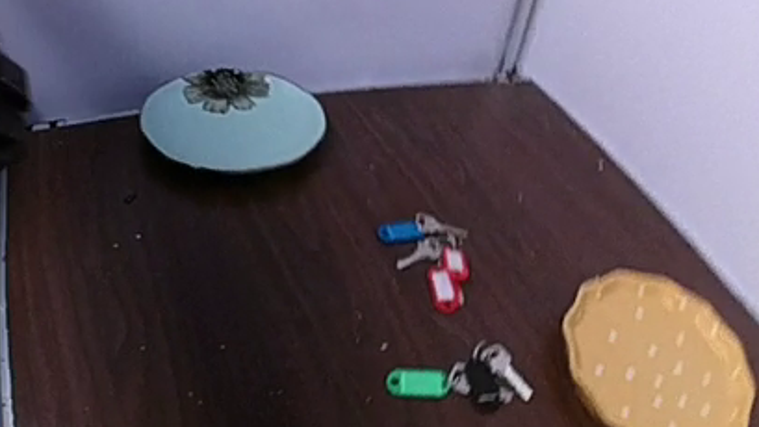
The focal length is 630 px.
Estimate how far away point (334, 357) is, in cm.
47.8
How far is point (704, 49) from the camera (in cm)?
58.1
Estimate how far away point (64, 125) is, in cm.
70.0
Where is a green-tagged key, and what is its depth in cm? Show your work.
Location: (407, 381)
Endpoints: (386, 385), (448, 385)
Size in pixels = 448 - 386 = 62 px
Real size: about 4.7 cm
Distance = focal length * real size / size in pixels = 630 * 4.7 / 62 = 47.8 cm
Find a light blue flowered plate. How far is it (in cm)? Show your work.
Location: (225, 119)
Endpoints: (141, 120), (325, 120)
Size in pixels = 325 - 141 = 184 px
Real size: about 19.6 cm
Distance = focal length * real size / size in pixels = 630 * 19.6 / 184 = 67.1 cm
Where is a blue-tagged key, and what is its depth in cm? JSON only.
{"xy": [394, 232], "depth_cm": 58.1}
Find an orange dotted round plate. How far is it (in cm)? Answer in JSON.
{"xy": [659, 366], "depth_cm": 48.4}
